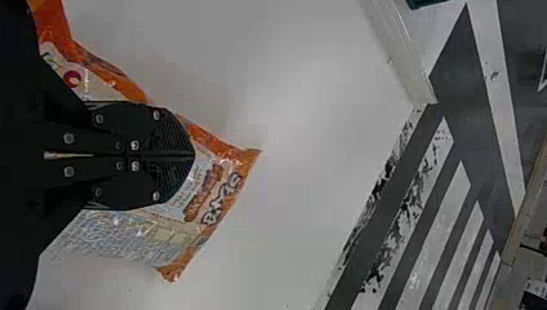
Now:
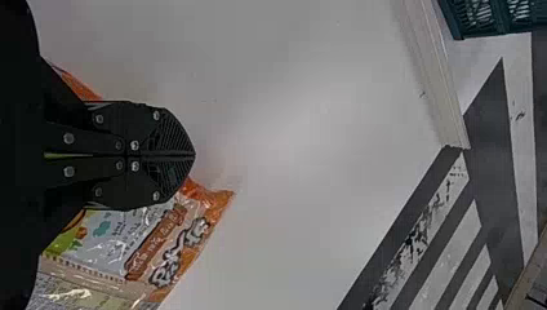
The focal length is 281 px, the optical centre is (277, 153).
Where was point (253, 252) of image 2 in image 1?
[263, 206]
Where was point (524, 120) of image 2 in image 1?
[499, 78]
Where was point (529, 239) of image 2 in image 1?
[517, 191]
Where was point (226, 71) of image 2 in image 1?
[223, 56]
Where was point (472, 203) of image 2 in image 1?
[460, 164]
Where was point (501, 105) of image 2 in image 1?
[475, 66]
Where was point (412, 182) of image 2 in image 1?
[391, 138]
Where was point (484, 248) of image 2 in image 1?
[476, 205]
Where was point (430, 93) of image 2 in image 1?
[395, 57]
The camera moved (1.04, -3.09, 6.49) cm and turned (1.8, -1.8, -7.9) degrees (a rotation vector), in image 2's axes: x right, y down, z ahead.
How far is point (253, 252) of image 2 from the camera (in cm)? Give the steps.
In image 1: (263, 206)
Lens distortion: small
With the camera's turn undone = (263, 206) rotated by (-1.8, 1.8, 7.9) degrees = (264, 213)
Shift in y = 213 - 252 = -39 px
Pixels from centre = 213 - 153 = 60 px
Depth = (focal length × move down - pixels from centre × move ahead) / shift = (281 × (-3.09) - 60 × 6.49) / (-39) = (-868.29 - 389.4) / (-39) = -1257.69 / (-39) = 32.2 cm
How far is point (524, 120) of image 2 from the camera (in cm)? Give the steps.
In image 1: (499, 78)
Lens distortion: small
With the camera's turn undone = (499, 78) rotated by (-1.8, 1.8, 7.9) degrees = (520, 118)
Shift in x = 520 - 524 = -4 px, too small to triangulate
Estimated depth ≈ 305.5 cm
